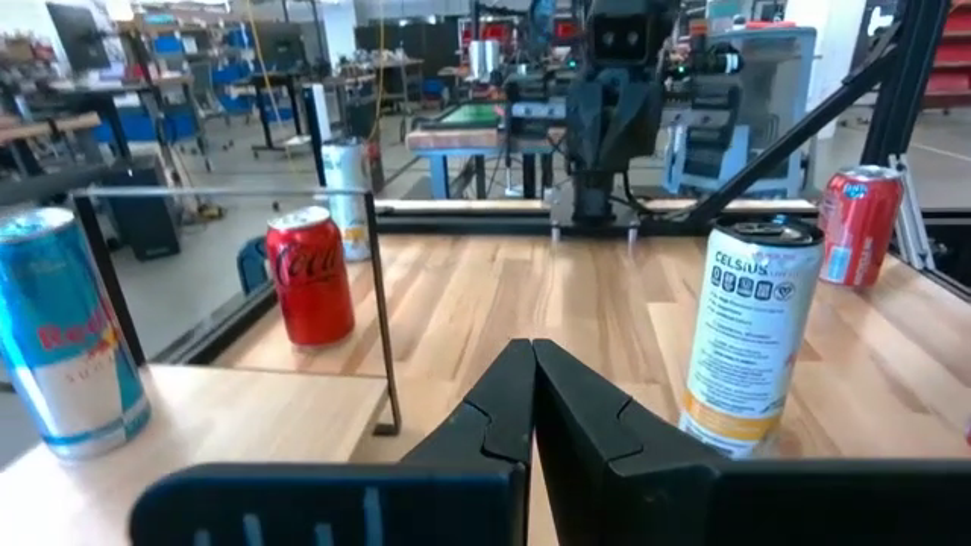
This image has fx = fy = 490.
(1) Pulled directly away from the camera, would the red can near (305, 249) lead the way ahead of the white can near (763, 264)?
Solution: yes
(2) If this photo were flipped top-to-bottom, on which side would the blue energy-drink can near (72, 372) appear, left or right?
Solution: left
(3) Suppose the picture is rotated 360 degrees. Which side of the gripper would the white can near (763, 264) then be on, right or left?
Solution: right
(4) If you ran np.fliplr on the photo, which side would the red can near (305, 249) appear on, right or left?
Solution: right
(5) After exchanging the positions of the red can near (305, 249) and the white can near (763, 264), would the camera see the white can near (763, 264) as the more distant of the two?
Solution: yes
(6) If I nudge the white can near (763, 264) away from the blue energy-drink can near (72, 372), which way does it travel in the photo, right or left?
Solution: right
